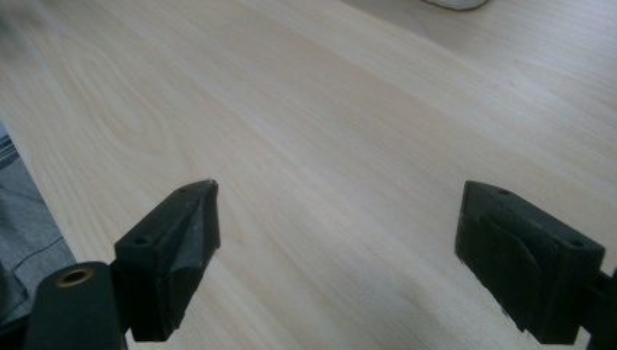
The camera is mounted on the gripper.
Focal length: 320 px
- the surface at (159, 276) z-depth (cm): 6
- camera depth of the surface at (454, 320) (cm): 13
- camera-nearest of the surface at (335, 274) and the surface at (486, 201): surface at (486, 201)
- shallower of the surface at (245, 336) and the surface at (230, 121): surface at (245, 336)
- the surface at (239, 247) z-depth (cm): 15
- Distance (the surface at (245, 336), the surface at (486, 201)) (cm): 11
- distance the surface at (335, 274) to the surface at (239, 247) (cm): 5
